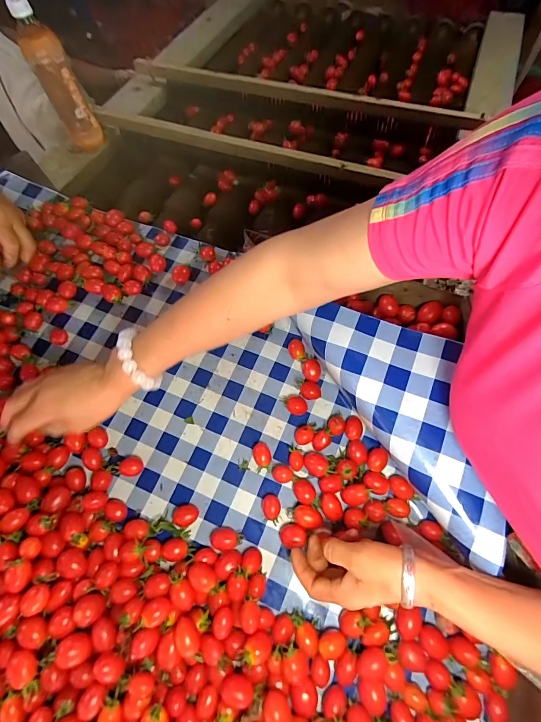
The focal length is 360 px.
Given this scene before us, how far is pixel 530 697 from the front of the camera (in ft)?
1.09

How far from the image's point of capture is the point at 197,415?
50.0 cm

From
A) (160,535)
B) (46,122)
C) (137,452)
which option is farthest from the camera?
(46,122)

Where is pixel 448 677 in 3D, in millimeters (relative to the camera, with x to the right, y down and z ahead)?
(179, 314, 363)

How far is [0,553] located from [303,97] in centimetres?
89.9

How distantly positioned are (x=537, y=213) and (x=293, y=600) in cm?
43.3

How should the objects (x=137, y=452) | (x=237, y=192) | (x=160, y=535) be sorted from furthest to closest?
(x=237, y=192) → (x=137, y=452) → (x=160, y=535)

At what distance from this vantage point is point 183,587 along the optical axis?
40.3cm

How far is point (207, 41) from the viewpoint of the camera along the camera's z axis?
39.37 inches

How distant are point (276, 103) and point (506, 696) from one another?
1.02 m

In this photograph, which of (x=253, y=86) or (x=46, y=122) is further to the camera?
(x=46, y=122)

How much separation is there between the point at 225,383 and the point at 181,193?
1.346ft

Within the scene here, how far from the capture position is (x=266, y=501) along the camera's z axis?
44.7 centimetres

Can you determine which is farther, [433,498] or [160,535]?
[160,535]

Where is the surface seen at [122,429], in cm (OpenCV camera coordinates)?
(-20.0, 9.3, 50.6)

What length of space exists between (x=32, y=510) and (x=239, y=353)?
307mm

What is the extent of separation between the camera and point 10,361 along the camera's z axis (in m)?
0.54

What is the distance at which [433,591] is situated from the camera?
30.1cm

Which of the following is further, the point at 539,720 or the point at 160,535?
the point at 160,535

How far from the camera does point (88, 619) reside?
38.8 centimetres

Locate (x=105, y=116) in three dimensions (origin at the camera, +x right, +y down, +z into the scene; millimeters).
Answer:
(-333, -498, 733)

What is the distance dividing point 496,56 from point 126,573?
46.31 inches

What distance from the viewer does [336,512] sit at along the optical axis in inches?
16.73
